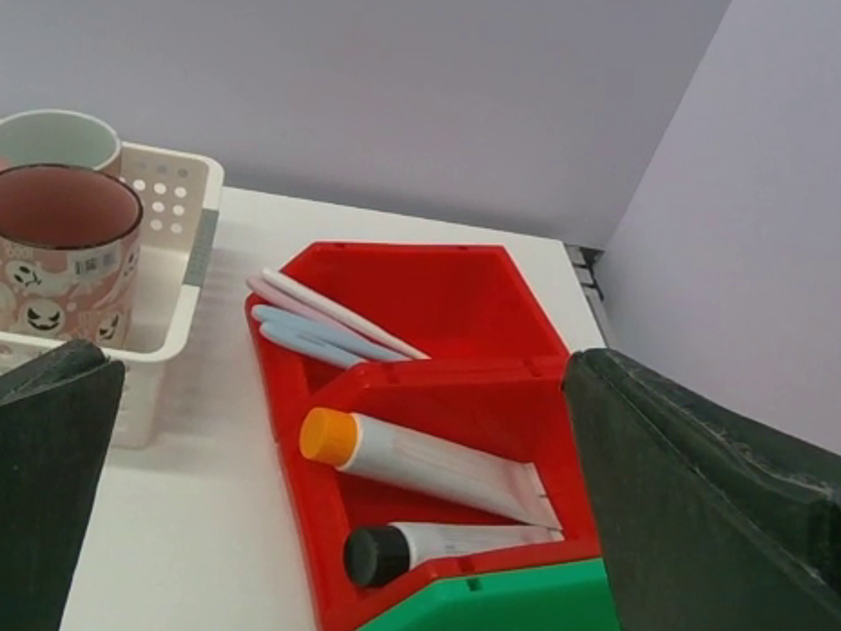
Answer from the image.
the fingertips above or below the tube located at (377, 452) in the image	above
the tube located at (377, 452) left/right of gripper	right
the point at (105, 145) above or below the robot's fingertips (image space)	above
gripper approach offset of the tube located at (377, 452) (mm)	104
